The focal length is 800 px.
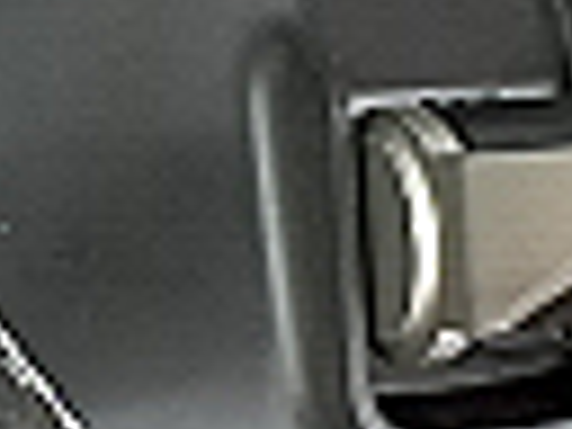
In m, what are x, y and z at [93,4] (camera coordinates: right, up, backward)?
(-0.097, 0.107, -0.398)

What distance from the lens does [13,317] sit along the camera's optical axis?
0.372 metres

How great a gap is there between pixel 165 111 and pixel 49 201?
7.4 centimetres

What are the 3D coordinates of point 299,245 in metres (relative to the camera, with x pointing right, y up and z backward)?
(0.006, -0.016, -0.405)

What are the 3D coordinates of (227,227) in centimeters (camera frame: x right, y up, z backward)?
(-3.0, -0.7, -40.8)

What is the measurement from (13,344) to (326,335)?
15.1cm

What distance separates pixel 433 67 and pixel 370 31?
4.4 centimetres

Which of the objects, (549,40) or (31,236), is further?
(549,40)

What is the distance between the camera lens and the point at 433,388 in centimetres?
47.6

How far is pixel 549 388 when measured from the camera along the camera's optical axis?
481 millimetres

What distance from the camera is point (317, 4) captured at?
0.470 meters

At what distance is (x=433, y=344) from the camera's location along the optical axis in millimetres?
366

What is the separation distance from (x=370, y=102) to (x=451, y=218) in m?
0.140

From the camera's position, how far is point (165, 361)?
39.2 centimetres

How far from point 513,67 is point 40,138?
0.959ft

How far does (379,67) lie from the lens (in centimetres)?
47.5

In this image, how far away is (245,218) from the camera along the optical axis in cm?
41.1

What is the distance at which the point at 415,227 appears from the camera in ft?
1.177

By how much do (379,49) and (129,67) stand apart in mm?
156
